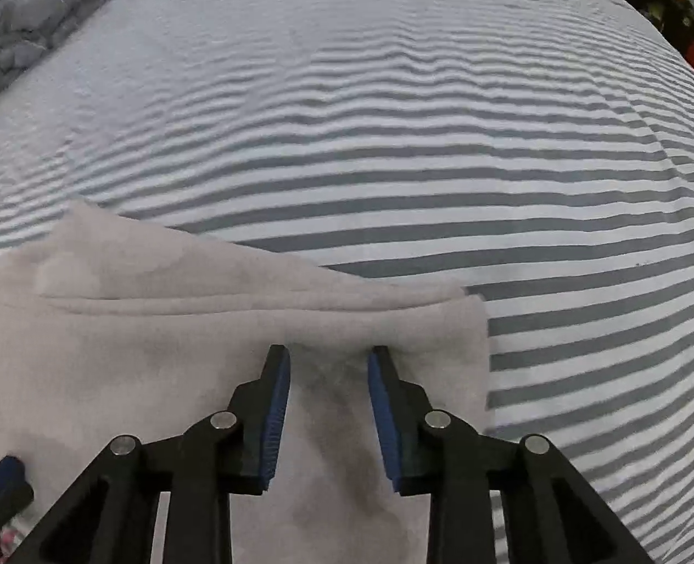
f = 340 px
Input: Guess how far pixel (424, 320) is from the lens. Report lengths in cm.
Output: 14.8 cm
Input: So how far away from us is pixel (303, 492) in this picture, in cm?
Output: 13.5 cm
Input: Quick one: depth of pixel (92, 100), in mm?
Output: 263 mm
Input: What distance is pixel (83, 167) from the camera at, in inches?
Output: 8.7 in
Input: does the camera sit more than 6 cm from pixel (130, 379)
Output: yes
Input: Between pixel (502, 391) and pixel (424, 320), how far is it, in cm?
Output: 5.5 cm
